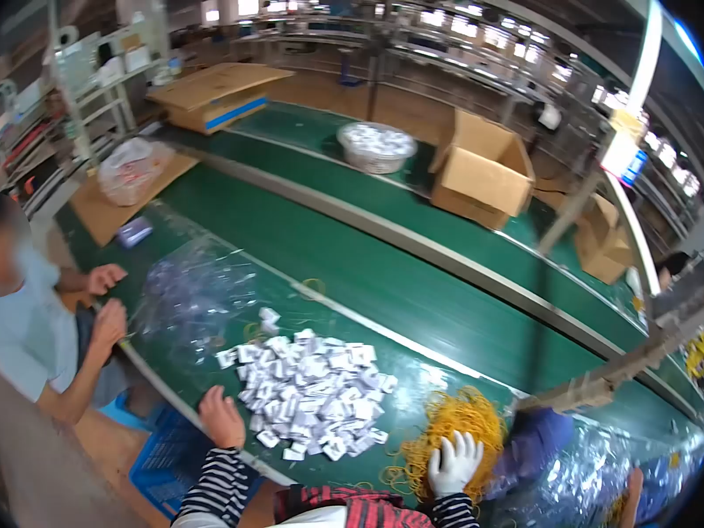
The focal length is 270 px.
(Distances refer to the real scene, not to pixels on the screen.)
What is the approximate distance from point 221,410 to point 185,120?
123.9cm

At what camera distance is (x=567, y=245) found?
3.135ft

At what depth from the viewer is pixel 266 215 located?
796 mm

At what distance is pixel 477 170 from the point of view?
717mm

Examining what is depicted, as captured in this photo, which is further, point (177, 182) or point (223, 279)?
point (177, 182)

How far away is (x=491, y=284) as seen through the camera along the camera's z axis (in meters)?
0.671

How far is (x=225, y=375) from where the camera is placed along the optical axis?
1.637 feet

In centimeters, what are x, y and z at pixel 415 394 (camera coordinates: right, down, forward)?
(14.0, 28.1, 52.6)

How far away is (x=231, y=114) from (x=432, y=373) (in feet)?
4.498

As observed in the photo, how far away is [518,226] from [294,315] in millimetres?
894

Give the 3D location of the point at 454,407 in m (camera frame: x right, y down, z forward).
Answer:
(0.227, 0.313, 0.501)

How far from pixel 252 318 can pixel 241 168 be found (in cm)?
55.9

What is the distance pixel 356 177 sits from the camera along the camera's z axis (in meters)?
1.056

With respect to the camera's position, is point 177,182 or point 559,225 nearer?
point 559,225

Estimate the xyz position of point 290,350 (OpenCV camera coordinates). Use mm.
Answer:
(-124, 179, 525)

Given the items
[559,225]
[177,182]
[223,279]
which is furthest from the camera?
[177,182]

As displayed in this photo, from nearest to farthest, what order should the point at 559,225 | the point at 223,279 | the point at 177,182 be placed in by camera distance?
the point at 223,279
the point at 559,225
the point at 177,182

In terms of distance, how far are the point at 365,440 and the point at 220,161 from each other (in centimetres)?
98.2

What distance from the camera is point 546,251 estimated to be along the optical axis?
0.803 metres

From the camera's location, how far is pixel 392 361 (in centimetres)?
56.4

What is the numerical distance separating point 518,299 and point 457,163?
0.436 metres

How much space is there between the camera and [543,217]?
93.7 centimetres
